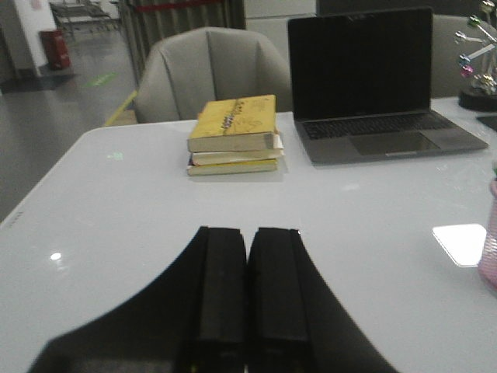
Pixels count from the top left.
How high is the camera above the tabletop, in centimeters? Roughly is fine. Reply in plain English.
The lens's height over the tabletop is 29 centimeters.

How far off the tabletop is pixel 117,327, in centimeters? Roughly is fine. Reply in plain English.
Pixel 117,327 is 24 centimeters above the tabletop.

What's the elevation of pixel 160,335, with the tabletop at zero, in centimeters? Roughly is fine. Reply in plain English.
Relative to the tabletop, the height of pixel 160,335 is 24 centimeters.

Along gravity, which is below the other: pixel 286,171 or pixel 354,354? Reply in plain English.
Of pixel 286,171 and pixel 354,354, pixel 286,171 is lower.

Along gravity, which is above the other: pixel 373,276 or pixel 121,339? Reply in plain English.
Of pixel 373,276 and pixel 121,339, pixel 121,339 is higher.

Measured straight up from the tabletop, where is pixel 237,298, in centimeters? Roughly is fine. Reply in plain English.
Measured up from the tabletop, pixel 237,298 is at 23 centimeters.

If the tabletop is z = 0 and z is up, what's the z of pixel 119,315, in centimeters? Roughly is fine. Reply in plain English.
Relative to the tabletop, the height of pixel 119,315 is 24 centimeters.

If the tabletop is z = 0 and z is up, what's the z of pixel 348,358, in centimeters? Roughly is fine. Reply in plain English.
Relative to the tabletop, the height of pixel 348,358 is 23 centimeters.

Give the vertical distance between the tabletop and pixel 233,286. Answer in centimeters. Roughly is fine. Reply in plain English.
Pixel 233,286 is 23 centimeters above the tabletop.

